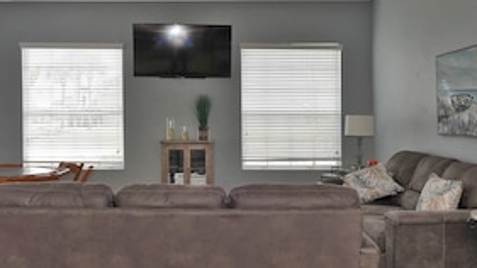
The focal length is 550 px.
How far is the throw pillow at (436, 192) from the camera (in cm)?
407.0
